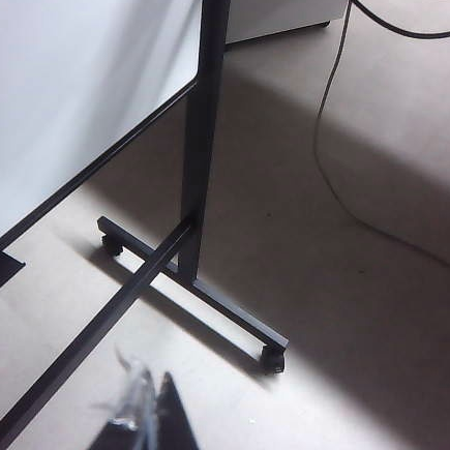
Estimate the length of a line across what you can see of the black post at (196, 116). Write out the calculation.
Real size ≈ 4.3 cm
Opposite edges: (186, 115), (215, 119)
Size in the image = √((215 - 186)² + (119 - 115)²) = 29 px
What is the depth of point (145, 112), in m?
0.521
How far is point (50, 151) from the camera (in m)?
0.417
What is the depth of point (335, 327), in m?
1.121
